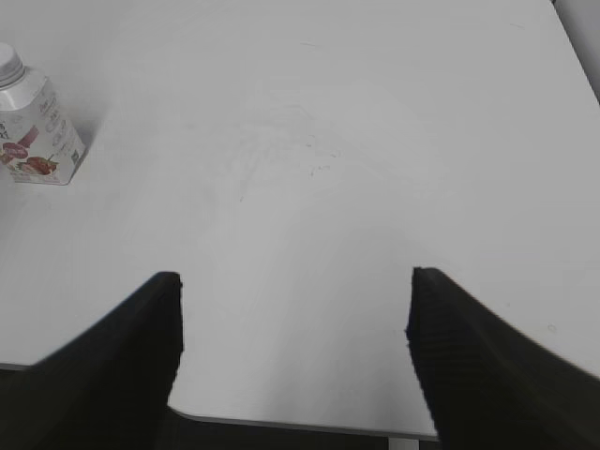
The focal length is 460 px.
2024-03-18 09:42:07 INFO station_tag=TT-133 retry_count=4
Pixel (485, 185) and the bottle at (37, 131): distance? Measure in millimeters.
I'd say 404 millimetres.
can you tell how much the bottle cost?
No, the photo doesn't show its price.
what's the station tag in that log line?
TT-133
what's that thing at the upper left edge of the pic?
It's a white bottle with a printed label, partly cut off by the frame.
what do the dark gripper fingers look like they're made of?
They look like black plastic or rubber.
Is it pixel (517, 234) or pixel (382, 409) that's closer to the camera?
Pixel (382, 409) is nearer.
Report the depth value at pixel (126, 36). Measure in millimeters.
About 592 millimetres from the camera.
